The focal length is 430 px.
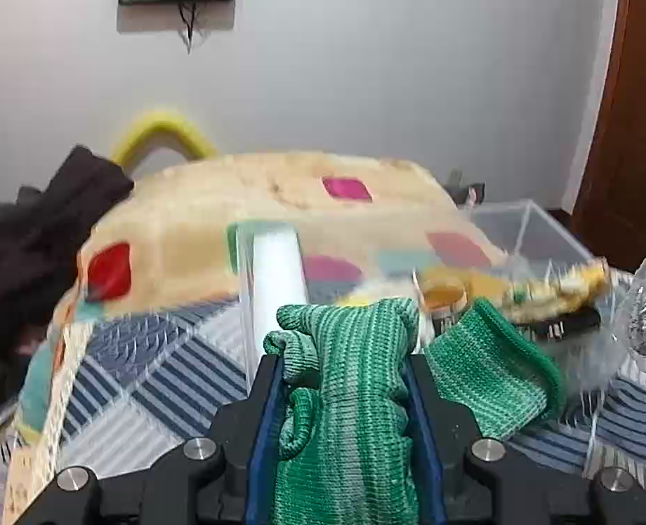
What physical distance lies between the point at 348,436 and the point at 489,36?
1948 millimetres

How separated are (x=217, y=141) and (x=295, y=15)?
1.777 ft

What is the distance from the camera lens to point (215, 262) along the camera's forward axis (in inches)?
22.88

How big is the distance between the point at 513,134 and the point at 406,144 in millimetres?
599

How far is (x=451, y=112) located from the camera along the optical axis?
5.705ft

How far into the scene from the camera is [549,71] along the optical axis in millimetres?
1763

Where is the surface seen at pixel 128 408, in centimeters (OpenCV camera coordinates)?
(-13.3, 9.8, 26.1)

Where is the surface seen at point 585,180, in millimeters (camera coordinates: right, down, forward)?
(1443, -454, 2042)

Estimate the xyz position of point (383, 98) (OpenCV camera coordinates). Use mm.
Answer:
(234, -652, 1620)

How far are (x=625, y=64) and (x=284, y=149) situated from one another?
1.768 m

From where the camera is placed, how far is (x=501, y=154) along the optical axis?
1.933 metres

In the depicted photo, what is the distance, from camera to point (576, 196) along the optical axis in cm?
212.7

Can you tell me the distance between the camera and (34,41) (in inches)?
43.19

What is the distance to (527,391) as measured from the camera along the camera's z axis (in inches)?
4.57

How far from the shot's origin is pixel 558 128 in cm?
195.6

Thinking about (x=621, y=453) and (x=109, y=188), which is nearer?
(x=621, y=453)

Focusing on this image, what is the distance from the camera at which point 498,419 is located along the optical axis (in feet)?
0.356

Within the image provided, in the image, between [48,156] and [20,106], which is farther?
[48,156]

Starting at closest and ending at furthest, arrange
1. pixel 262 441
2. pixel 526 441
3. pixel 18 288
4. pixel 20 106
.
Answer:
1. pixel 262 441
2. pixel 526 441
3. pixel 18 288
4. pixel 20 106

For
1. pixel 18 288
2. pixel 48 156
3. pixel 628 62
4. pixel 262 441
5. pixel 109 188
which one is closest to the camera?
pixel 262 441

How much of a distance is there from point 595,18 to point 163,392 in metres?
2.480

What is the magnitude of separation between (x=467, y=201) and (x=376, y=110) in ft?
1.709

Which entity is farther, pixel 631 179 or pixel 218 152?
pixel 631 179
